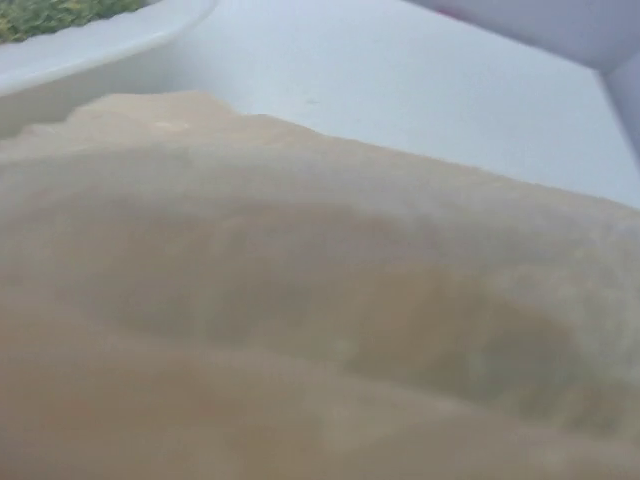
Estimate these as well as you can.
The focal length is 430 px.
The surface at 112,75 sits 0.195 metres from the camera.
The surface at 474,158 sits 0.473 metres from the camera.
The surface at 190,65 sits 0.372 metres from the camera.
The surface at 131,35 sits 0.178 metres from the camera.
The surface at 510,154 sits 0.504 metres from the camera.
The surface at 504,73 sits 0.574 metres from the camera.
